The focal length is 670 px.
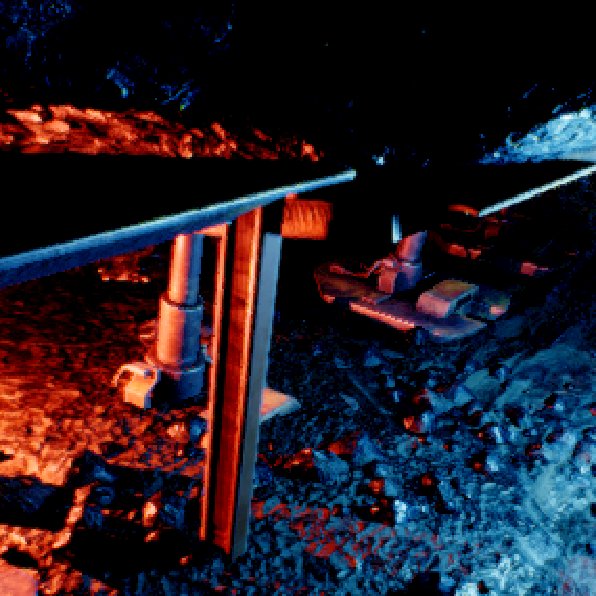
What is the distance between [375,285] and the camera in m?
7.73

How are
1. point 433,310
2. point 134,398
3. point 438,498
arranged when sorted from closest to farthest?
point 438,498 → point 134,398 → point 433,310

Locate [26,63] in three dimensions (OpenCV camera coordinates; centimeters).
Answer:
(-65, -56, 196)

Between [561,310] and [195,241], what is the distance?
16.6 ft

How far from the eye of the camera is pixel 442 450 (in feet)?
15.4

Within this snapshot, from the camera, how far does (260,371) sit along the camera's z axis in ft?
9.99

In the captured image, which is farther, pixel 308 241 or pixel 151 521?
pixel 308 241

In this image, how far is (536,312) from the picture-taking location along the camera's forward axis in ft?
25.0

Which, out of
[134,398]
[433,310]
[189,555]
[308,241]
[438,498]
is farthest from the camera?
[308,241]

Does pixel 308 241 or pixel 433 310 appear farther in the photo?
pixel 308 241

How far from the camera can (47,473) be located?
3974 millimetres

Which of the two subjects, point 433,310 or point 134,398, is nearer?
point 134,398

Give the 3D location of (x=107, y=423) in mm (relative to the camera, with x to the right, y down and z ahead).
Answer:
(-1182, 837, 4580)

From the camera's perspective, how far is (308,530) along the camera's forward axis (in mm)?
3731

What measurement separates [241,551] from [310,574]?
1.26 ft

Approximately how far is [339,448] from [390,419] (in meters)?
0.76

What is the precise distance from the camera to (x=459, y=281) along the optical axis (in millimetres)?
7479

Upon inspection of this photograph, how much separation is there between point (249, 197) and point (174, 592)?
8.14ft

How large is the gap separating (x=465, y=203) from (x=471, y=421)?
318 centimetres

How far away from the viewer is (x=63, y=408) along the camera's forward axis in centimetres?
473

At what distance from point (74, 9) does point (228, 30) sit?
372 mm

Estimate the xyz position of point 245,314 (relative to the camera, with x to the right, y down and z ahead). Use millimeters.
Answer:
(-198, 86, 2931)

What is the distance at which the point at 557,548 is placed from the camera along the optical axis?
3.81 meters
